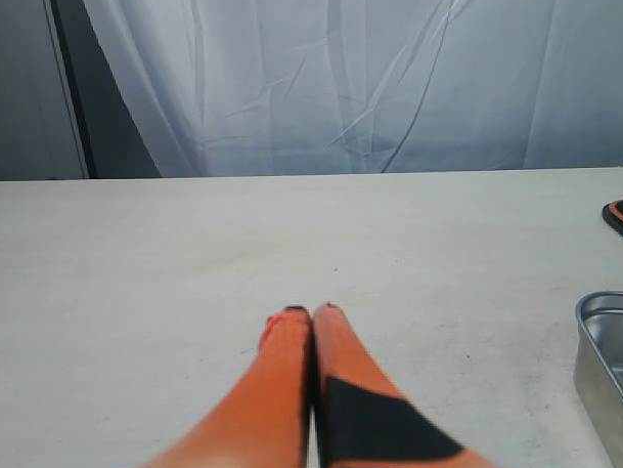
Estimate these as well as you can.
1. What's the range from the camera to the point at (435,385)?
Approx. 0.372m.
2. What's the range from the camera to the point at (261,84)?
Approx. 0.720m.
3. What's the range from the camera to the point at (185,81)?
Approx. 0.719m.
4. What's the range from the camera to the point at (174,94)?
Approx. 0.736m.
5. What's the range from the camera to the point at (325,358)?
Approx. 0.092m.
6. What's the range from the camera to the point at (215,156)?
Approx. 0.776m.
